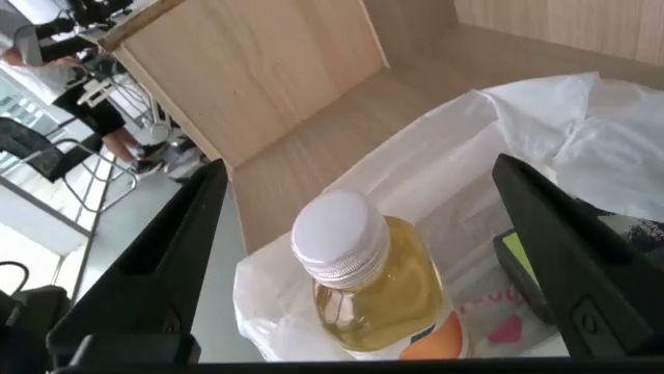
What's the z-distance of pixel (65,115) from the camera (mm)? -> 2556 mm
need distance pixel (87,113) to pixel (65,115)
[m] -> 0.543 m
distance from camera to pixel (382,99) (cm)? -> 53.6 cm
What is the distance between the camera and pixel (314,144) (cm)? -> 54.9 cm
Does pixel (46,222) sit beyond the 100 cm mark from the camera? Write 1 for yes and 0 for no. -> 1
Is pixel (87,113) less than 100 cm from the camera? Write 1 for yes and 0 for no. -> 0
